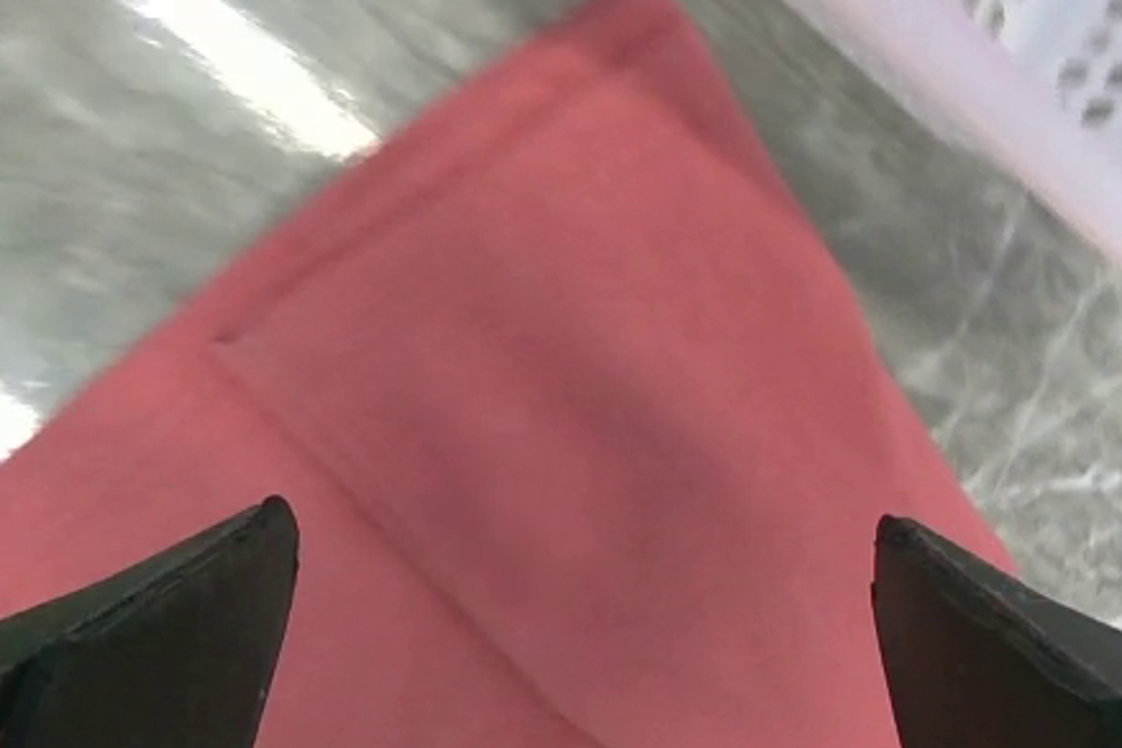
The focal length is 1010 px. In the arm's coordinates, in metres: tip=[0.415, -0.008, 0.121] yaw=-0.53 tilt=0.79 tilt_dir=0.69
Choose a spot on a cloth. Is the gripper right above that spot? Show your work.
Cloth: pixel (559, 388)
Going straight down, the gripper lands at: (463, 424)
Offset right in the image ≈ 0.024 m
Offset up in the image ≈ 0.008 m
Image right, in the arm's axes = (cos(yaw), sin(yaw)) = (cos(-0.53), sin(-0.53)) = (0.863, -0.506)
Image up, in the arm's axes = (-sin(yaw), cos(yaw)) = (0.506, 0.863)
Move = offset right · image right + offset up · image up = 0.024 · (0.863, -0.506) + 0.008 · (0.506, 0.863) = (0.025, -0.005) m
Target = tip + move = (0.415, -0.008) + (0.025, -0.005) = (0.440, -0.013) m
Distance to move = √(0.025² + (-0.005)²) = 0.025 m
Lined up (within 0.02 m)? 0.025 ≥ 0.02, so no
